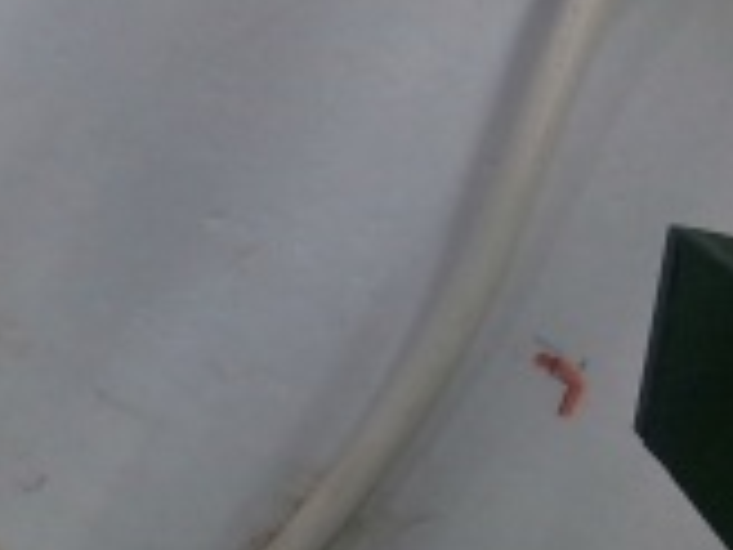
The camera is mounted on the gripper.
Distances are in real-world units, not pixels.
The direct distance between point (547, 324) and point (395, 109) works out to 4 centimeters.
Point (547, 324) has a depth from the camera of 17 centimeters.
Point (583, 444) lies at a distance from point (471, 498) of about 2 centimeters.
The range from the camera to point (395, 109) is 17 centimeters.
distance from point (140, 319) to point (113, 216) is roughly 2 centimeters
